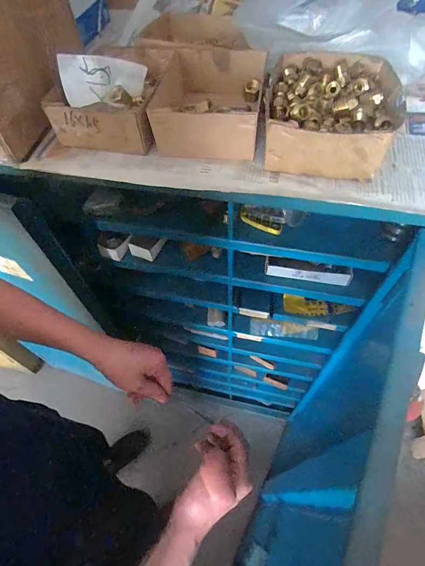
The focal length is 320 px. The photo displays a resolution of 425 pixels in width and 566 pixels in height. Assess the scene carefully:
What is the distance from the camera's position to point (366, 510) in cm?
117.3

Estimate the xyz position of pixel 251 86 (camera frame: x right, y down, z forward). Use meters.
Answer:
(0.052, -0.267, 0.438)

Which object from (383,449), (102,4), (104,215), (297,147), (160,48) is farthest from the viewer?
(383,449)

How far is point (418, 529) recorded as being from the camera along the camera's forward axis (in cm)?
103.0

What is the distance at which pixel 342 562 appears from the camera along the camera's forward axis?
111.4cm

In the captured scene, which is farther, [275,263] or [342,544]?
[342,544]

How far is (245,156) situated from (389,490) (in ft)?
4.39

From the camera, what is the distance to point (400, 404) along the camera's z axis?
49.04 inches

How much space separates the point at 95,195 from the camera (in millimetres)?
499

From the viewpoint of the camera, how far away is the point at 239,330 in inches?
29.14

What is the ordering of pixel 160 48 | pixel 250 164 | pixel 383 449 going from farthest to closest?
pixel 383 449 → pixel 160 48 → pixel 250 164

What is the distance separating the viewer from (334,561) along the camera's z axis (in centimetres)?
112.9

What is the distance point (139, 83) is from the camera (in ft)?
1.41

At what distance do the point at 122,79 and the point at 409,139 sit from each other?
1.209 ft

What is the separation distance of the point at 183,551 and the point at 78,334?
258 mm

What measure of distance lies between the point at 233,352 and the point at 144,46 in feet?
2.22

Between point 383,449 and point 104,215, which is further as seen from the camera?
point 383,449

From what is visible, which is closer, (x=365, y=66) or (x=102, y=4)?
(x=365, y=66)

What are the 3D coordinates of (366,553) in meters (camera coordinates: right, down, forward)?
(0.519, 0.911, 1.086)

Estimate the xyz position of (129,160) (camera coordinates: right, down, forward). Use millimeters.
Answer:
(-100, -148, 388)

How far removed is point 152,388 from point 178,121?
32.9 cm

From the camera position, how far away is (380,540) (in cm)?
108.2

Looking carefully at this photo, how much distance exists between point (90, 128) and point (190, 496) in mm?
426
